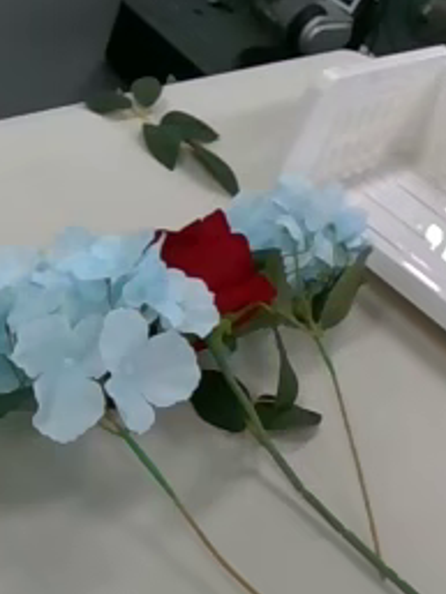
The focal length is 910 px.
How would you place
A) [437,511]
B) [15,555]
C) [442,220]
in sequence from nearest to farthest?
[15,555] → [437,511] → [442,220]

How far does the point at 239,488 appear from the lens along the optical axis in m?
0.54

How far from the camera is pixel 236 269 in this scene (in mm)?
564

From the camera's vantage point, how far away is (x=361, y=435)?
24.07 inches

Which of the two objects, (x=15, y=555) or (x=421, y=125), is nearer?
(x=15, y=555)

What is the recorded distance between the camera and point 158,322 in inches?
18.66

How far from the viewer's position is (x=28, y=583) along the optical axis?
44.2 centimetres

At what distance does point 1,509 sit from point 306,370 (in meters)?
0.25

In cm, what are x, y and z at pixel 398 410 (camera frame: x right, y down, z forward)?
(12.7, 8.2, 64.5)

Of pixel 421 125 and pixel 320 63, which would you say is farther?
pixel 320 63

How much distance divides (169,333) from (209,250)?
0.11m

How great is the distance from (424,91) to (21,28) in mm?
1856

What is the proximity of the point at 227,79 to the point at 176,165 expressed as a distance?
0.20 meters

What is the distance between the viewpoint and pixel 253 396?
0.60 m

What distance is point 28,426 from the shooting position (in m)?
0.52

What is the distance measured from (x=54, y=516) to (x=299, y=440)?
17.6 cm

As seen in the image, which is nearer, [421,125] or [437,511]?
[437,511]

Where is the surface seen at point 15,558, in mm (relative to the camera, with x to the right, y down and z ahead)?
(-102, 129, 451)

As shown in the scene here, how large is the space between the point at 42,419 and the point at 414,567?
0.25m

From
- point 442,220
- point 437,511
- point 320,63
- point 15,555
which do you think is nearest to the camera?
point 15,555

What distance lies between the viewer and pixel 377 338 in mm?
705

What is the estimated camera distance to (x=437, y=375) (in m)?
0.70

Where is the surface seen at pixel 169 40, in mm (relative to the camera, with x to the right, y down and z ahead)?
(-128, -643, 2355)
